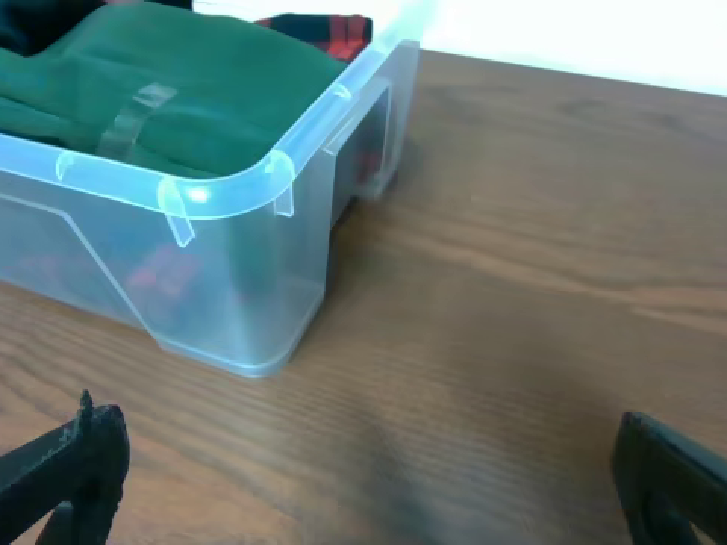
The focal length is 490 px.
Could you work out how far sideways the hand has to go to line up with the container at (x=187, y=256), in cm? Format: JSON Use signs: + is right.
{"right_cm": -7.2}

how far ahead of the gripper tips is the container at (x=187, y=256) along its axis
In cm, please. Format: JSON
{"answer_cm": 10.6}

